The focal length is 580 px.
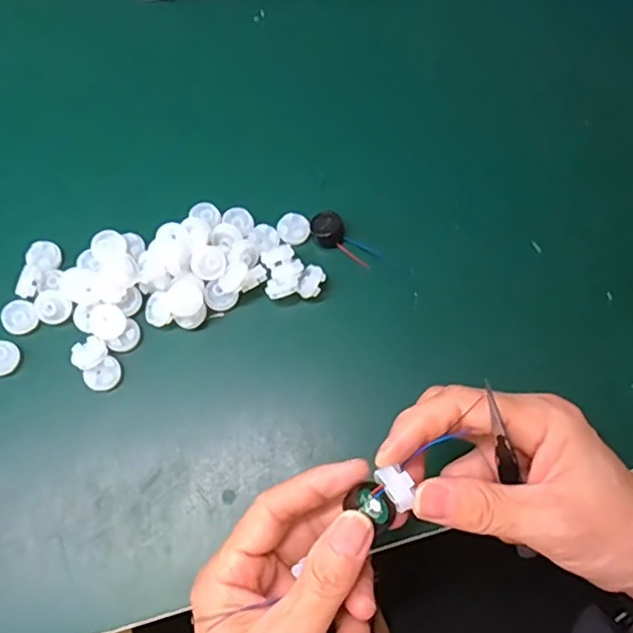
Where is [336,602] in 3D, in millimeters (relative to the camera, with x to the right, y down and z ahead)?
(8, 111, 225)

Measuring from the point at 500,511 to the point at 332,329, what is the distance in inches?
6.33

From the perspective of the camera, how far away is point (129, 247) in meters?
0.38

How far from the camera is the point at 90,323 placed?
35.3 centimetres

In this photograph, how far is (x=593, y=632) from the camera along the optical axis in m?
0.28

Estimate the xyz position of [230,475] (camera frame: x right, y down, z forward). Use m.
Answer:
(-0.049, 0.091, 0.331)

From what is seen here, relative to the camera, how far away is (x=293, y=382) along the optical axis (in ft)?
1.15

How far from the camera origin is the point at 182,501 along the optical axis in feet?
1.07

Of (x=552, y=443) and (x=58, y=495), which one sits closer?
(x=552, y=443)

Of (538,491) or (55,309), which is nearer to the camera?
(538,491)

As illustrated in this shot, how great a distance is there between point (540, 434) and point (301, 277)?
177mm

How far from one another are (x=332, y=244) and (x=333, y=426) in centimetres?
11.9

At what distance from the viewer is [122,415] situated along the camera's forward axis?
346mm

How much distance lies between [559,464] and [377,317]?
0.509 ft

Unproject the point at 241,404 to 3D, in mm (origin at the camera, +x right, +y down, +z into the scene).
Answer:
(-45, 53, 347)

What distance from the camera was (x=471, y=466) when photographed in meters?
0.27

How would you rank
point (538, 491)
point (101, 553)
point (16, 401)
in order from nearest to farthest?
point (538, 491)
point (101, 553)
point (16, 401)

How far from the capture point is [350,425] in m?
0.34

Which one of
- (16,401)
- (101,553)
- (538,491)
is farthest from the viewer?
(16,401)

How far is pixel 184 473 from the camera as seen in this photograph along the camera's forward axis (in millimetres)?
332

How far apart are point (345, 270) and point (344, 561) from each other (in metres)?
0.19

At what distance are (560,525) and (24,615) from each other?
0.27 meters

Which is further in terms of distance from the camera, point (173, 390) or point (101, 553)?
point (173, 390)
